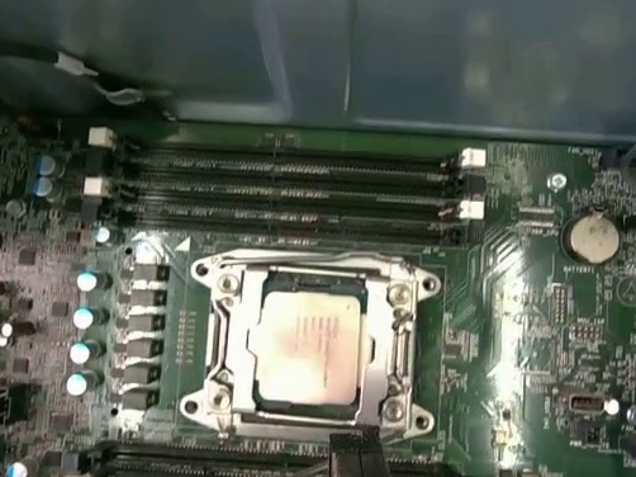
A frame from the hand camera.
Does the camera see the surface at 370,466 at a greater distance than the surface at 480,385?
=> Nope
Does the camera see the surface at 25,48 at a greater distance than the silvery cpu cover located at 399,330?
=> Nope
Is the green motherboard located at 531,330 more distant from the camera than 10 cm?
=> Yep
